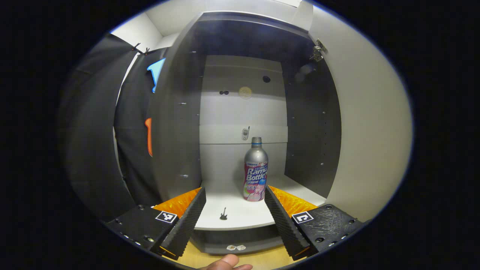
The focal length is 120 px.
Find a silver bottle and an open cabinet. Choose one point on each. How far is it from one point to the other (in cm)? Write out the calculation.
Silver bottle: pixel (256, 172), depth ≈ 25.7 cm
Open cabinet: pixel (240, 211), depth ≈ 22.0 cm
Offset in the image plane ≈ 10.6 cm
Depth offset = 25.7 - 22.0 = 3.7 cm
Straight-line distance = sqrt(offset in the image plane^2 + depth offset^2) = sqrt(10.6^2 + 3.7^2) = 11.2 cm
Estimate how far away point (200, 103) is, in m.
0.386
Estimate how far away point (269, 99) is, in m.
0.437
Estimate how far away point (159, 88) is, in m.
0.117
